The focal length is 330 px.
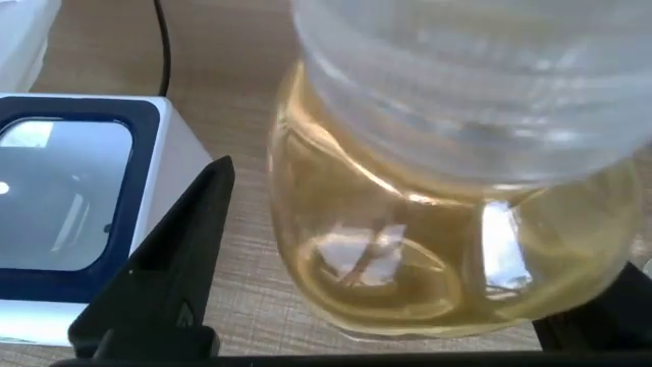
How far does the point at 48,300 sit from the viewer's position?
0.124m

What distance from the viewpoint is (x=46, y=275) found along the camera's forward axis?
0.410 feet

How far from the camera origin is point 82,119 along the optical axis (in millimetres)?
156

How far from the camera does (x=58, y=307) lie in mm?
122

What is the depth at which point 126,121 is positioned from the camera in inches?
6.05

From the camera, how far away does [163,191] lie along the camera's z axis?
0.481 feet

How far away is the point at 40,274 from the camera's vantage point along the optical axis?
125 mm
